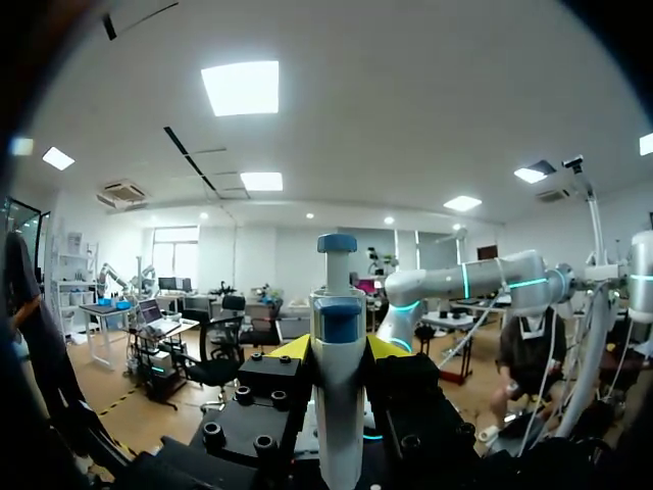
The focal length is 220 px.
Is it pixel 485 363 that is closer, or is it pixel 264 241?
pixel 485 363

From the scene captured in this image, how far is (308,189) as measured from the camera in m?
3.438

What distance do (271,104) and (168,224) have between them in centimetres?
470.7

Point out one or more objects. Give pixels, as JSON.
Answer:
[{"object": "white pipette", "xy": [337, 307]}]

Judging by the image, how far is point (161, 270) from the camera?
174.90 inches

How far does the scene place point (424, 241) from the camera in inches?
241.45

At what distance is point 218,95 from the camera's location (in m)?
1.137

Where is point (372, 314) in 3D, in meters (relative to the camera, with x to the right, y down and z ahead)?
(0.815, 1.347, 4.764)

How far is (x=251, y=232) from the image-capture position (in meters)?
5.035

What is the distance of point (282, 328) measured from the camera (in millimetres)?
1968

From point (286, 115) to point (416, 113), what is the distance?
1192 millimetres

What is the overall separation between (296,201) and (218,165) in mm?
1661

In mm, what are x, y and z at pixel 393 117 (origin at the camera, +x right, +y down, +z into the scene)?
(526, -1290, 1686)

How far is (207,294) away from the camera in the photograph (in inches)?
166.37

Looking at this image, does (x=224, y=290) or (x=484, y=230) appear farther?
(x=484, y=230)

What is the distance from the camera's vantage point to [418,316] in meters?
0.605

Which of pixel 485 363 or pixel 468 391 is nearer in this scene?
pixel 468 391

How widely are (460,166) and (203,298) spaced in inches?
220.90
